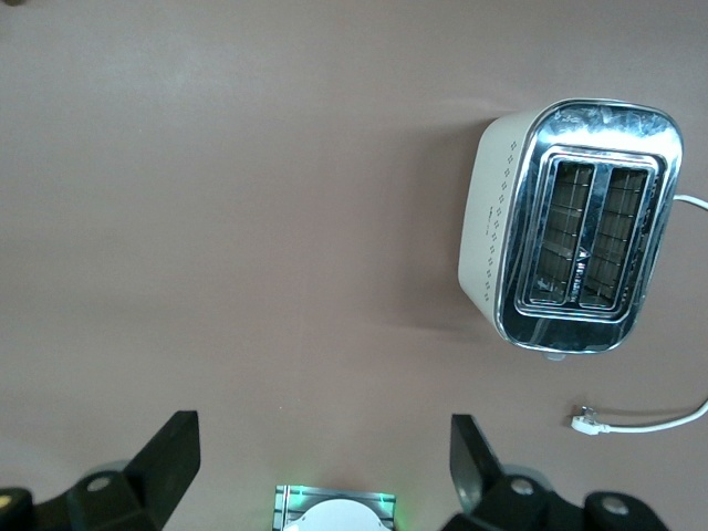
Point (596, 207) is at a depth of 40.8 centimetres.
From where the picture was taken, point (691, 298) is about 62.1 centimetres away.
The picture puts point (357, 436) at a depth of 66.6 centimetres.
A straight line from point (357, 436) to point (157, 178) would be 47.5 centimetres long.
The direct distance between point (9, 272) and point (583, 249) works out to 72.7 centimetres.
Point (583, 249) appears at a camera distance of 42.0 centimetres.
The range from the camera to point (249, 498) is 69.1 centimetres.
